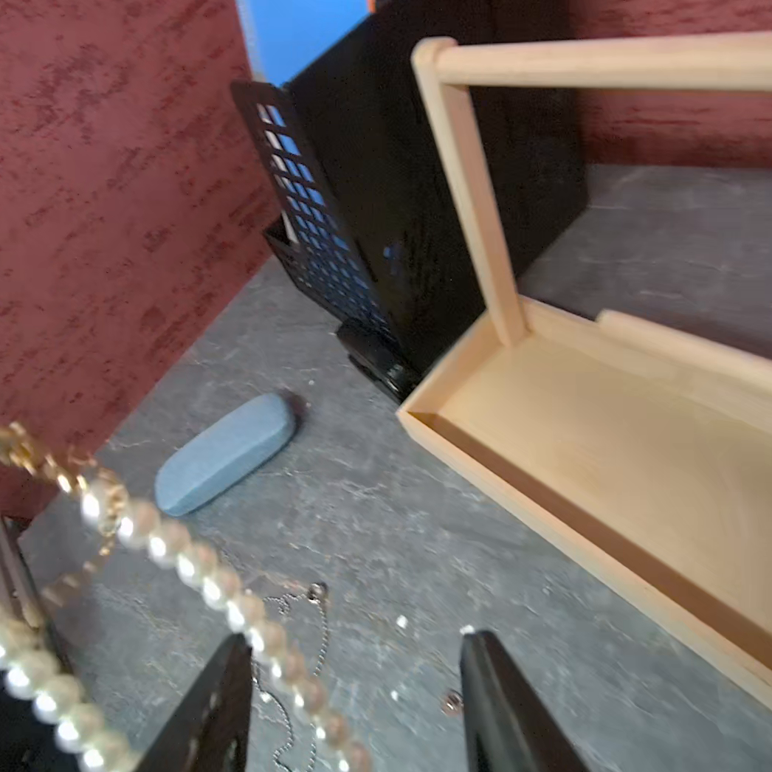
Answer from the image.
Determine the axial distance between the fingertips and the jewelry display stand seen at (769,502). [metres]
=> Approx. 0.184 m
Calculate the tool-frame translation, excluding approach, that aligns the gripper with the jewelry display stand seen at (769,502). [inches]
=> 10.1 in to the right / 4.5 in down
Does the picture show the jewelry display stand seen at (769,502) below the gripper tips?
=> No
